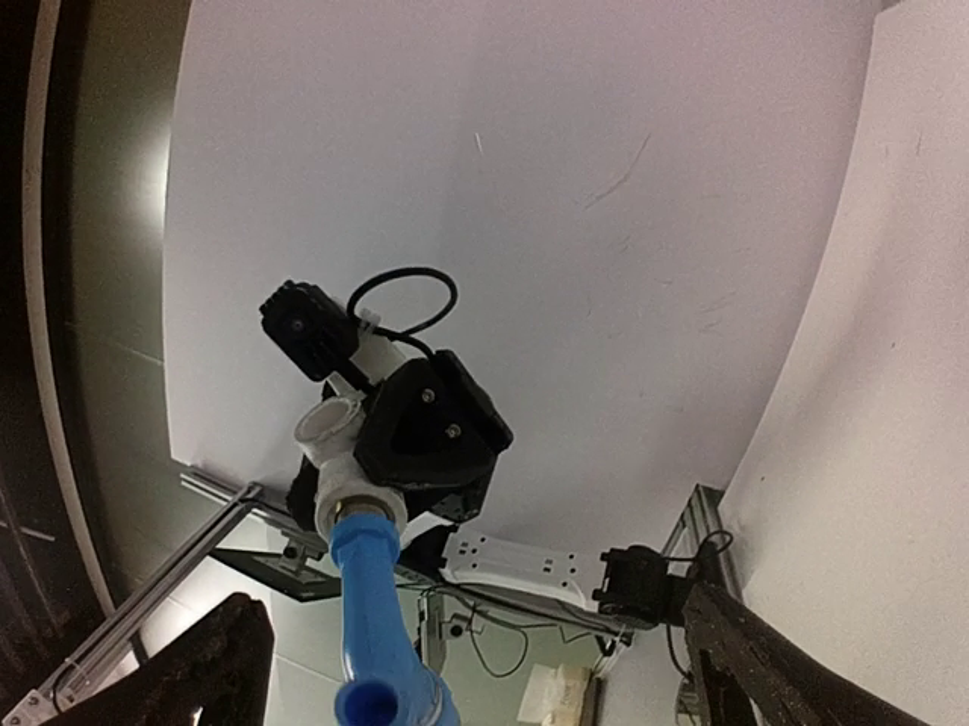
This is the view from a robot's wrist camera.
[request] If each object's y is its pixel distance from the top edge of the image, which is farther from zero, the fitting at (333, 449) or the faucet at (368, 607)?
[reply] the faucet
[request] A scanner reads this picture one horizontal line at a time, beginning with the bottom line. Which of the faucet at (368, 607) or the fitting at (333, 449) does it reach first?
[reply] the faucet
